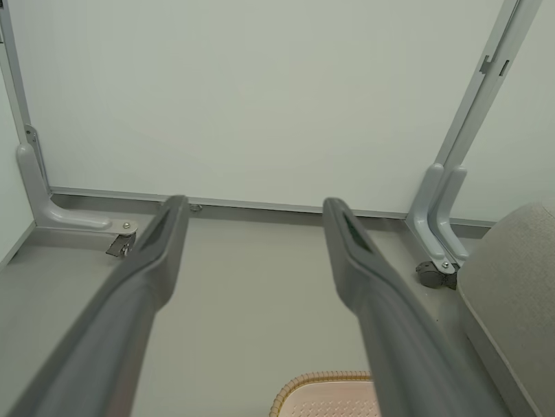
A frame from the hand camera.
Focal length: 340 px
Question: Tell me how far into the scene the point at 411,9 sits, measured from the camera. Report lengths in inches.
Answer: 25.6

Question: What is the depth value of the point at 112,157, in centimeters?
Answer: 73.9

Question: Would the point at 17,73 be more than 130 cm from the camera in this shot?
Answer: no

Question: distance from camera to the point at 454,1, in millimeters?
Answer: 652

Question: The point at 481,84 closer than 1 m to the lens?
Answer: yes

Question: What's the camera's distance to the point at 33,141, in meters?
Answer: 0.680

